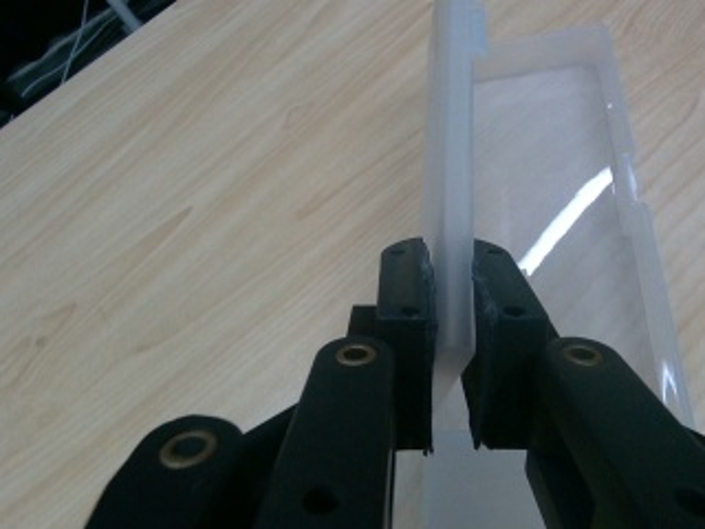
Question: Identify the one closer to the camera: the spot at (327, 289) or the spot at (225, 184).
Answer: the spot at (327, 289)

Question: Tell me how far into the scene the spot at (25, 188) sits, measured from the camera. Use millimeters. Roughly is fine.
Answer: about 308 millimetres

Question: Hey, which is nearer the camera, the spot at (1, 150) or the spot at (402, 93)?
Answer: the spot at (402, 93)

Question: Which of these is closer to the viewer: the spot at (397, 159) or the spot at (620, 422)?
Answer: the spot at (620, 422)

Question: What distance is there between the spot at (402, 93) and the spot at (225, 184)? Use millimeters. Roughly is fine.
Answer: about 100 millimetres

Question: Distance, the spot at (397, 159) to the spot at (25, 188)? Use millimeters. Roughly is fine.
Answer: about 237 millimetres

